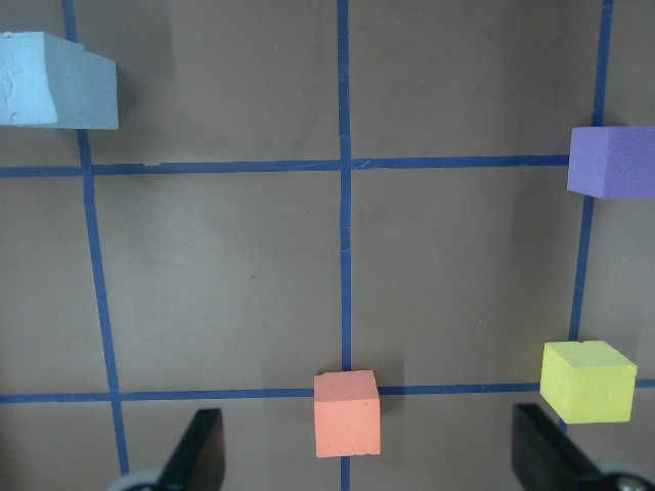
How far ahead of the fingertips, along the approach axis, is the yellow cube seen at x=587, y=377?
270 mm
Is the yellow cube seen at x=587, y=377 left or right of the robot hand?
Right
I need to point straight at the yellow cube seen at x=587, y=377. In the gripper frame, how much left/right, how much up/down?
Right: 226 mm; down: 90 mm
